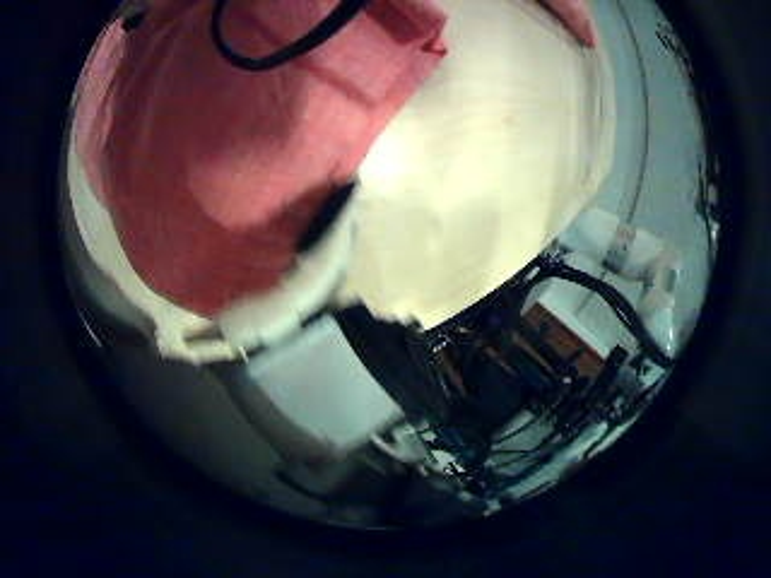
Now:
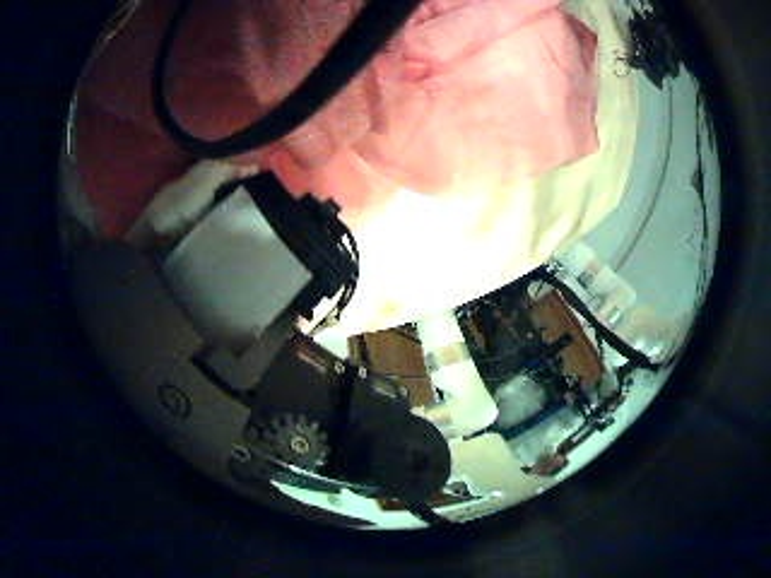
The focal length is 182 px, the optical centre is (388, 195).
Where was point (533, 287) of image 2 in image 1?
[514, 302]
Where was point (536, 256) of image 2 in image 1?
[548, 212]
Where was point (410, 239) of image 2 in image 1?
out of view
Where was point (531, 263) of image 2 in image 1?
[541, 232]
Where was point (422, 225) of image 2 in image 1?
out of view
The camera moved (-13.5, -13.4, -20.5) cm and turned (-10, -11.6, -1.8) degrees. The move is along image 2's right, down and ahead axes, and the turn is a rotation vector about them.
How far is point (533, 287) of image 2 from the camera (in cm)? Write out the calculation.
In image 1: (514, 302)
Lens distortion: too large to triangulate
Estimated depth ≈ 102.1 cm
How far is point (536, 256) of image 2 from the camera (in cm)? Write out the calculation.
In image 1: (548, 212)
Lens distortion: too large to triangulate
Estimated depth ≈ 31.7 cm
